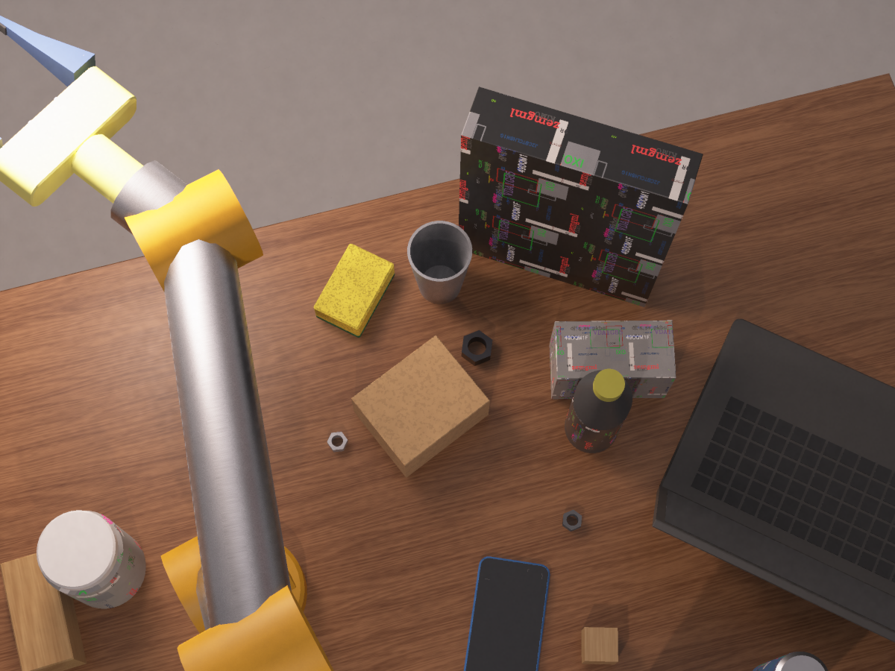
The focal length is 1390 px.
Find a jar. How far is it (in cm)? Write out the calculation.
Position in the image: (91, 559)
Opposite edges: (67, 594), (114, 524)
Apparent size = √((114 - 67)² + (594 - 524)²) = 84 px
Actual size ≈ 8.0 cm
Distance = focal length · actual size / apparent size = 1390 · 8.0 / 84 = 132.4 cm
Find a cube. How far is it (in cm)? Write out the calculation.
Position in the image: (600, 646)
Opposite edges: (582, 645), (617, 645)
Apparent size = 617 - 582 = 35 px
Actual size ≈ 3.6 cm
Distance = focal length · actual size / apparent size = 1390 · 3.6 / 35 = 143.0 cm
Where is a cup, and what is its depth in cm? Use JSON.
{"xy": [439, 259], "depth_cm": 155.5}
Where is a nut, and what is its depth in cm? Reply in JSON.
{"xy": [337, 435], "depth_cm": 150.2}
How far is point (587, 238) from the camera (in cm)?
143.0
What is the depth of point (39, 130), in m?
1.25
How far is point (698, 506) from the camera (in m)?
1.45
